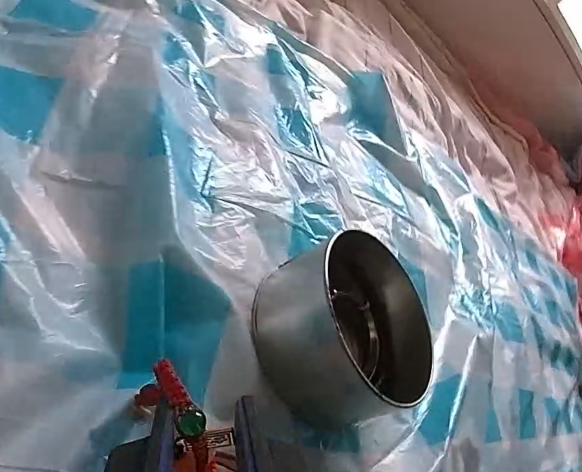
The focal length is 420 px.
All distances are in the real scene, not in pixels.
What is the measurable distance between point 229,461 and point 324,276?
0.089 meters

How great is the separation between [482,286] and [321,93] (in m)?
0.264

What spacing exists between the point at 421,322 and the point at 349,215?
0.113m

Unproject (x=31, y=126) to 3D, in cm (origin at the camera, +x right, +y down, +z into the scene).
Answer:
(-12.1, -5.8, 17.3)

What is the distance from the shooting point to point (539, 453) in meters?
0.375

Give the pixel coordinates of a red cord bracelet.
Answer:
(189, 429)

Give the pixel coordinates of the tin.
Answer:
(340,329)

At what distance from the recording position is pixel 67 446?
0.112m

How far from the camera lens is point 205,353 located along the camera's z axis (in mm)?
171

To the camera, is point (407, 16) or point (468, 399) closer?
point (468, 399)

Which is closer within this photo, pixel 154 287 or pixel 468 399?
pixel 154 287

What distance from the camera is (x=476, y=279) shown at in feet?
1.423

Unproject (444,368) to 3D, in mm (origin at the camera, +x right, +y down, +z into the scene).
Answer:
(124, 97, 307)

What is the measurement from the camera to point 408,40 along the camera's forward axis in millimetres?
785

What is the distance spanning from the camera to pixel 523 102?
119.6 cm

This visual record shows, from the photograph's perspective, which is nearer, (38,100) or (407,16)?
(38,100)

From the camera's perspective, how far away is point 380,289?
0.254m

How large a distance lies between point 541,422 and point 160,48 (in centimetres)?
53.6

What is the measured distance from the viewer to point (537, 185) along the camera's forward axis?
1.112 metres
